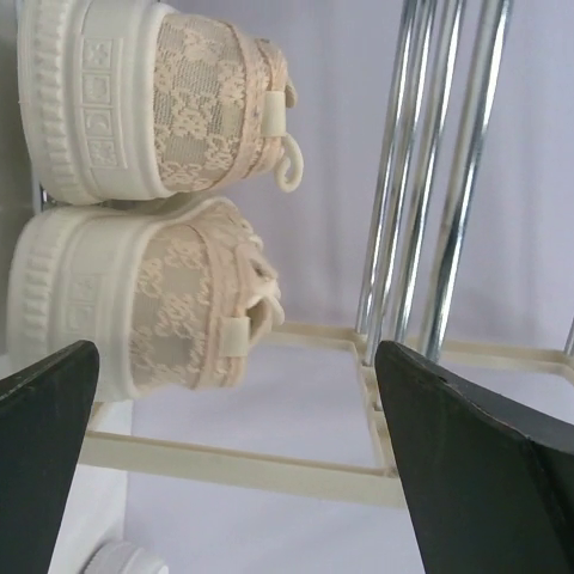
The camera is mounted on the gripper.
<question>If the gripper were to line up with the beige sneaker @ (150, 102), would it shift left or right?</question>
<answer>left</answer>
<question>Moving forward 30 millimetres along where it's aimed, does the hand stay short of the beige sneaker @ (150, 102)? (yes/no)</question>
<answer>yes</answer>
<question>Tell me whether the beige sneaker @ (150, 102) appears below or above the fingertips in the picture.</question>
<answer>above</answer>
